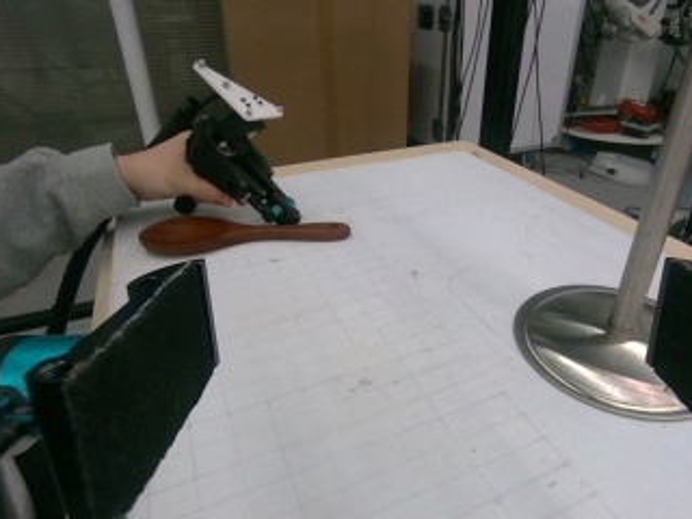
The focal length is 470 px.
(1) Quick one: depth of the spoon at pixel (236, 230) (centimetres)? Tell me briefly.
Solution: Estimated at 50.6 cm.
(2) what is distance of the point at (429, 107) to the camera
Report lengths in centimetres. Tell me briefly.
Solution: Somewhere near 251.6 cm.
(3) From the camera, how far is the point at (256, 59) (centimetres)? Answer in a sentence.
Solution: It's roughly 195.3 cm from the lens.
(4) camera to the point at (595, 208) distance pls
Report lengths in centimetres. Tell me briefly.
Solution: 54.5 cm.
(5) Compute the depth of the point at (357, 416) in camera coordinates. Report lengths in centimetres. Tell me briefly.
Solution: Roughly 28.9 cm from the viewpoint.
